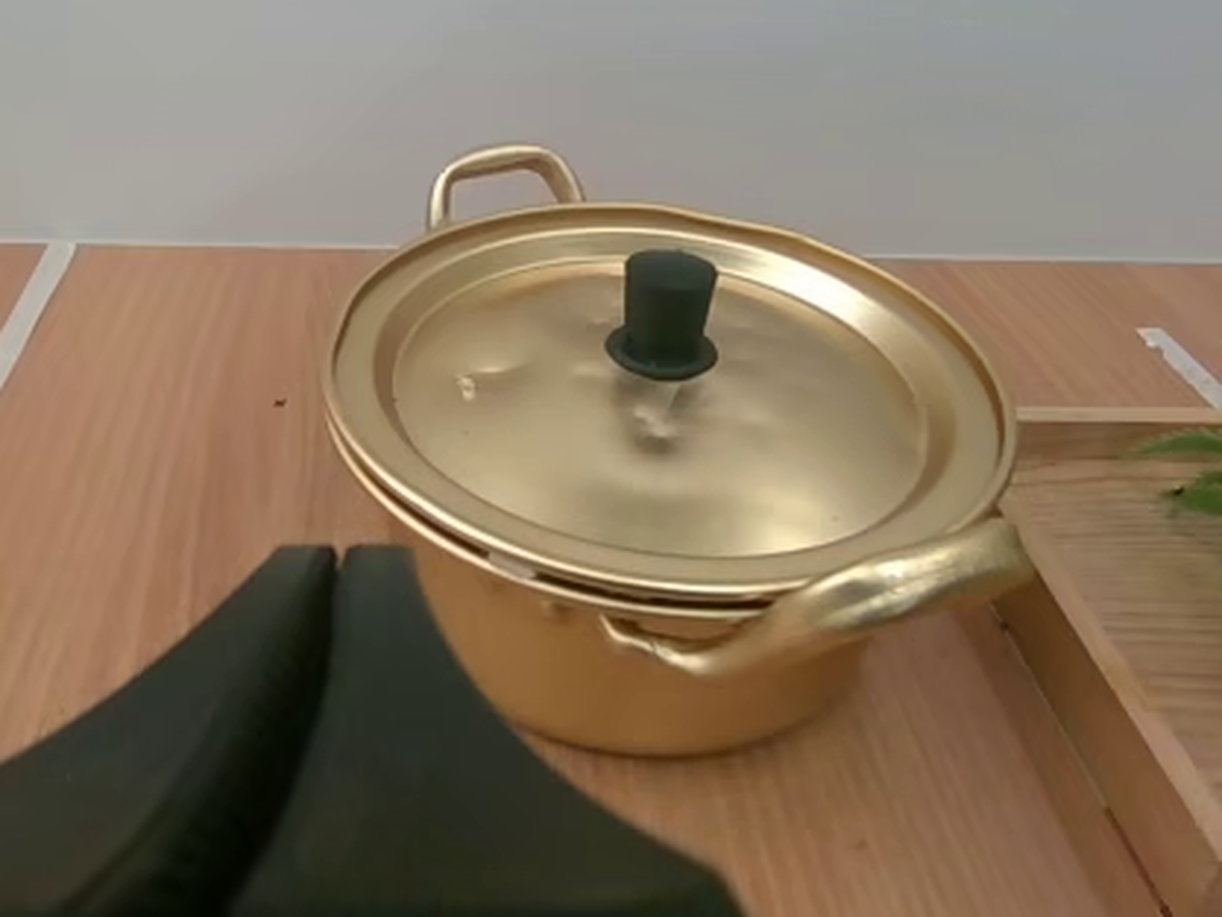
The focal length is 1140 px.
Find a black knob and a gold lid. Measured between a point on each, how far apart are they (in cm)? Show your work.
Black knob: pixel (663, 344), depth ≈ 27.6 cm
Gold lid: pixel (839, 437), depth ≈ 26.5 cm
Difference in the image plane ≈ 4.5 cm
Depth difference = 27.6 - 26.5 = 1.1 cm
Distance = √(difference in the image plane² + depth difference²) = √(4.5² + 1.1²) = 4.6 cm
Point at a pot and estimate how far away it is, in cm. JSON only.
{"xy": [690, 446], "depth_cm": 25.7}
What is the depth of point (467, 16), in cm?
44.5
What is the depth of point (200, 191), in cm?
48.2
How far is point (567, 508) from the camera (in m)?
0.245
